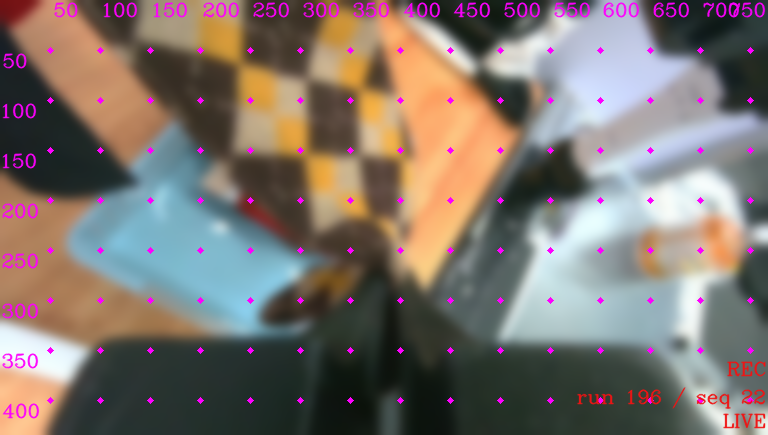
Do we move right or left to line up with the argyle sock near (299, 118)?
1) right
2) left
2)
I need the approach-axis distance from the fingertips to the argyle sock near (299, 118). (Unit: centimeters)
0.8 centimeters
